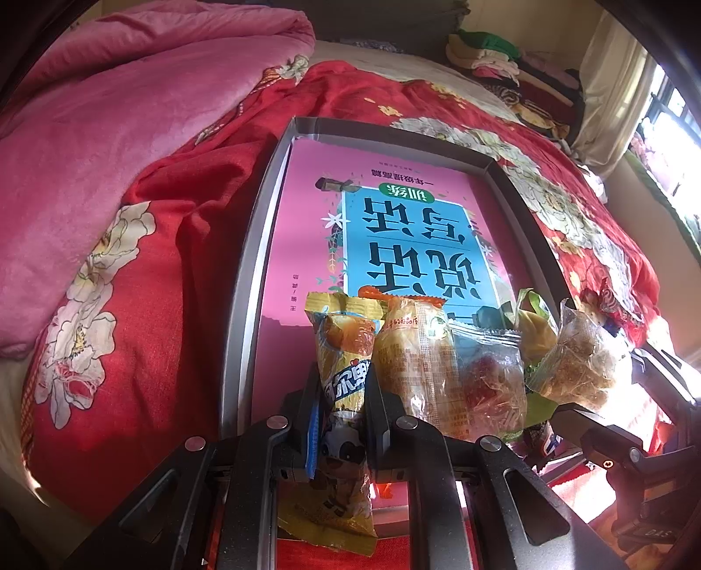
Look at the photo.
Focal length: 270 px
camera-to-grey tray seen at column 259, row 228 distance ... 15 cm.
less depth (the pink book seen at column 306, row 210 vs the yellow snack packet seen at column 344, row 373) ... The yellow snack packet.
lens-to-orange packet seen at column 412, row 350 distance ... 12 cm.
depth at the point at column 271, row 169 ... 17 cm.
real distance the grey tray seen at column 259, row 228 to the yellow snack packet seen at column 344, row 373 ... 10 cm.
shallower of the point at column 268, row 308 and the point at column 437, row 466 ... The point at column 437, row 466.
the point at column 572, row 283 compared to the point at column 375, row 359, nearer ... The point at column 375, row 359.
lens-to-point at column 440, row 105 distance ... 42 cm.
